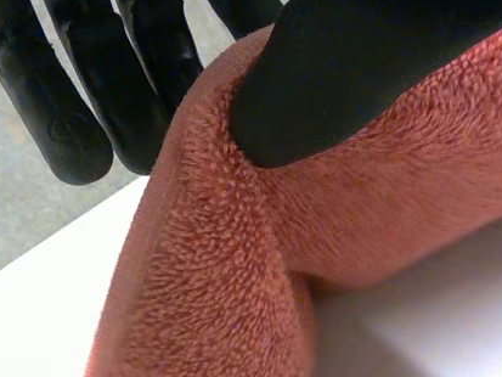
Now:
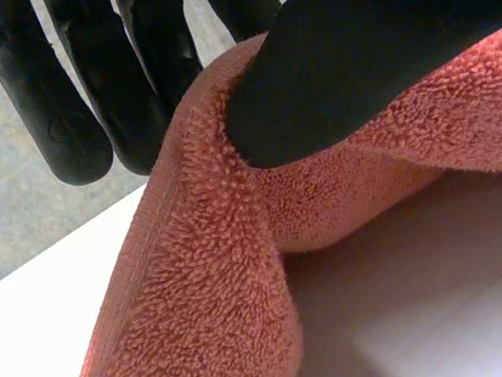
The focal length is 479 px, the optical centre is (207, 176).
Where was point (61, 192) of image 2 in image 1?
[57, 183]
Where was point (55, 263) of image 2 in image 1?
[50, 254]
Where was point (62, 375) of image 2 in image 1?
[50, 366]
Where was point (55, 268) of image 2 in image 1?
[50, 259]
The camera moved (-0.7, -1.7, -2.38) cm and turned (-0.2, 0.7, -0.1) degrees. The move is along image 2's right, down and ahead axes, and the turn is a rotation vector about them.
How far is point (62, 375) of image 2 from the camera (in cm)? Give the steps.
Match in image 1: (50, 366)
Lens distortion: small
With the camera's turn undone = (50, 366) rotated by (0.2, -0.7, 0.1) degrees = (43, 365)
Shift in x = 43 - 62 = -19 px
Pixels from centre = 43 - 207 = -164 px
Depth = (focal length × move right - pixels from centre × move ahead) / shift = (479 × (-0.7) - (-164) × (-2.38)) / (-19) = (-335.3 - 390.32) / (-19) = -725.62 / (-19) = 38.2 cm
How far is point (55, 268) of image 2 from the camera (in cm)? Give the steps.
Match in image 1: (50, 259)
Lens distortion: small
With the camera's turn undone = (50, 259) rotated by (0.2, -0.7, 0.1) degrees = (43, 257)
Shift in x = 43 - 55 = -12 px
Pixels from centre = 43 - 207 = -164 px
Depth = (focal length × move right - pixels from centre × move ahead) / shift = (479 × (-0.7) - (-164) × (-2.38)) / (-12) = (-335.3 - 390.32) / (-12) = -725.62 / (-12) = 60.5 cm
